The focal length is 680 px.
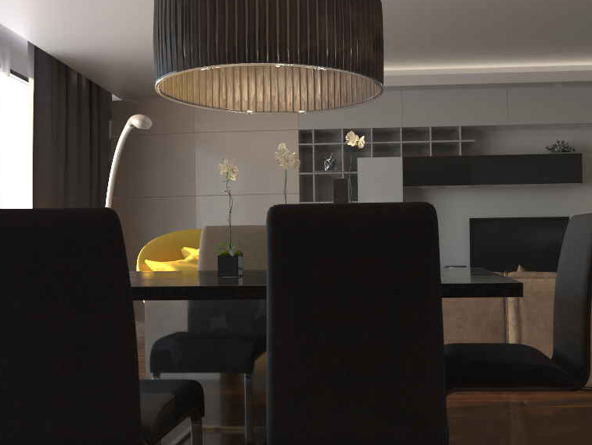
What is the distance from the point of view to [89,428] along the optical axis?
5.24 feet

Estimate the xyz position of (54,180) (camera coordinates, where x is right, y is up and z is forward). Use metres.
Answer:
(-2.18, 0.38, 6.46)

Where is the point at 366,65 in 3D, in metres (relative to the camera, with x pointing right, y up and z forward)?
(0.23, 0.51, 2.23)

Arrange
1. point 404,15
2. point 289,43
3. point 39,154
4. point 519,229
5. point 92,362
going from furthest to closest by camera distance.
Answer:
1. point 519,229
2. point 39,154
3. point 404,15
4. point 289,43
5. point 92,362

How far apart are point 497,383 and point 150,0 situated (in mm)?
3653

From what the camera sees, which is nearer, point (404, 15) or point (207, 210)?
point (404, 15)

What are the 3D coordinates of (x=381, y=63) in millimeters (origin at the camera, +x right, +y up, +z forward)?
(297, 547, 2357)

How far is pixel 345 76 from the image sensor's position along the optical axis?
7.40 ft

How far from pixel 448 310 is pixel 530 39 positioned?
10.8 ft

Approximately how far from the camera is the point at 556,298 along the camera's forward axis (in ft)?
7.90

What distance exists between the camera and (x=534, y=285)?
12.6 feet

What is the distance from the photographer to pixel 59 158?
6.65m

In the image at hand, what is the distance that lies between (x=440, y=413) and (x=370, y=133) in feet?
21.3

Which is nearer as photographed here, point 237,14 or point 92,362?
point 92,362

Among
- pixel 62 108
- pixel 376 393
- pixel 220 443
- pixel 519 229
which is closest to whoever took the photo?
pixel 376 393

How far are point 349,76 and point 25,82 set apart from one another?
219 inches

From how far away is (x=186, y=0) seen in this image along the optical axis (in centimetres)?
216

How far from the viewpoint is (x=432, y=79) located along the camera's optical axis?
23.4ft

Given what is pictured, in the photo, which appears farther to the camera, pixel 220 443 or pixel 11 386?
pixel 220 443

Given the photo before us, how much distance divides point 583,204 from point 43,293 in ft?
22.9

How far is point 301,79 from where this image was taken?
2293 millimetres

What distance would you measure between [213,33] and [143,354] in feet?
12.9

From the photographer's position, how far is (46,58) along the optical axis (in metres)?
6.32
